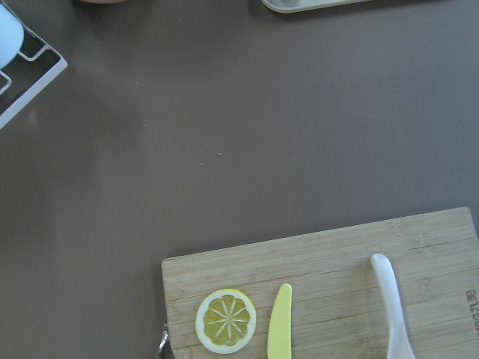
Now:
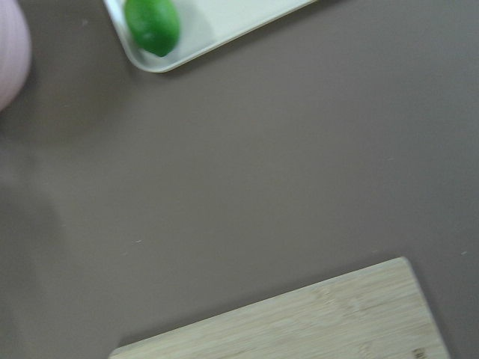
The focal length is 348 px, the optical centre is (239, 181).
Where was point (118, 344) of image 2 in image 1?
[172, 254]
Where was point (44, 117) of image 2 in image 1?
[151, 24]
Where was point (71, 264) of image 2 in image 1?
[142, 162]
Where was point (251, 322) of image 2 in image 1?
[323, 243]
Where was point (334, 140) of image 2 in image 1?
[412, 103]
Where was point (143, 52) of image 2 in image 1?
out of view
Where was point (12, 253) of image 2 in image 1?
[78, 140]
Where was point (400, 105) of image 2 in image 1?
[466, 88]
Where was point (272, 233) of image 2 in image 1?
[349, 170]
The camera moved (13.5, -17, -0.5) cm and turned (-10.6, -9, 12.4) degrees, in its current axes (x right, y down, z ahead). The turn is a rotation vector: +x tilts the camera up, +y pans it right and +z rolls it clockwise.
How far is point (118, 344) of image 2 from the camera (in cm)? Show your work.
In image 1: (172, 254)
Lens distortion: small
Without the rotation = (172, 254) rotated by (10.6, 9, -12.4) degrees = (238, 195)
Shift in y = 195 - 344 = -149 px
Pixels from centre = 195 - 181 = 14 px
Depth = (focal length × move down - pixels from centre × move ahead) / shift = (348 × (-17) - 14 × (-0.5)) / (-149) = (-5916 - (-7)) / (-149) = -5909 / (-149) = 39.7 cm
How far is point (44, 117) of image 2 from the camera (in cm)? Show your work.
In image 1: (151, 24)
Lens distortion: small
Without the rotation = (151, 24) rotated by (10.6, 9, -12.4) degrees = (161, -34)
Shift in y = -34 - 117 = -151 px
Pixels from centre = -34 - 181 = -215 px
Depth = (focal length × move down - pixels from centre × move ahead) / shift = (348 × (-17) - (-215) × (-0.5)) / (-151) = (-5916 - 107.5) / (-151) = -6023.5 / (-151) = 39.9 cm
